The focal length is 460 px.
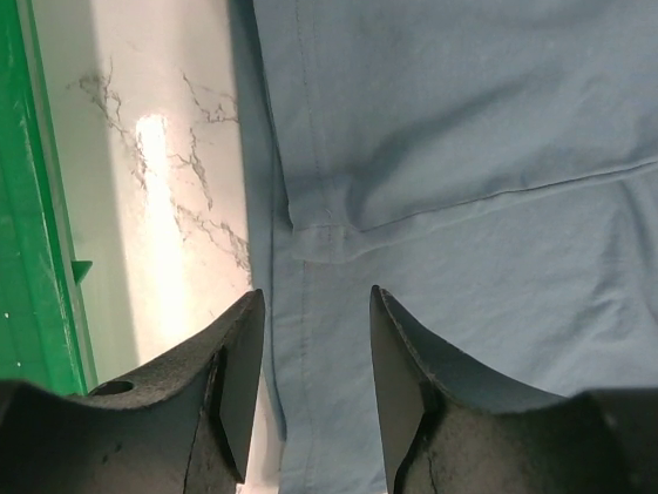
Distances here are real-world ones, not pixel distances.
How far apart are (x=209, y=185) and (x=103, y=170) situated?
45 millimetres

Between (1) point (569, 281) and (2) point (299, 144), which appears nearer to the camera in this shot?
(2) point (299, 144)

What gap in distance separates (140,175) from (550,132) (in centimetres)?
20.6

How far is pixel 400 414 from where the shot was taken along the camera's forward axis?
3.73 inches

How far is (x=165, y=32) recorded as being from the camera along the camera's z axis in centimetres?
18.2

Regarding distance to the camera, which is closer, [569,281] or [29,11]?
[29,11]

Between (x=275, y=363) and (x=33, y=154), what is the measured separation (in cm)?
16.5

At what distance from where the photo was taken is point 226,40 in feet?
0.619

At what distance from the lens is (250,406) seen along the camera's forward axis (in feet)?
0.395

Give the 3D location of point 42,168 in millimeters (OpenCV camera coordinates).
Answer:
(-86, -24, 135)

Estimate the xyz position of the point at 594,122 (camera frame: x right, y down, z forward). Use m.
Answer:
(0.141, -0.066, 0.245)

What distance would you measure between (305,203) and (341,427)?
0.499 ft

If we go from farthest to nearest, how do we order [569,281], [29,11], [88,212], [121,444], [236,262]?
[569,281] → [236,262] → [88,212] → [29,11] → [121,444]

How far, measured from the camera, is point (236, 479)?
0.343 feet

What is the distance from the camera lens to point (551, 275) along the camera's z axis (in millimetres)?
279

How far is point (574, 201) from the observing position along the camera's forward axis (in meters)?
0.262

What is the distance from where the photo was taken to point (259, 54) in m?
0.193

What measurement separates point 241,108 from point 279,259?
76 millimetres

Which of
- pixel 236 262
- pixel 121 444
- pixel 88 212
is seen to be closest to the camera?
pixel 121 444

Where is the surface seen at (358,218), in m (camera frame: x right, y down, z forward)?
(0.015, -0.014, 0.231)

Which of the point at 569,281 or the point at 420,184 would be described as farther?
the point at 569,281

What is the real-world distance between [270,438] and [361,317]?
0.095 meters

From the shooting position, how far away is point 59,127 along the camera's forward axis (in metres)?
0.186
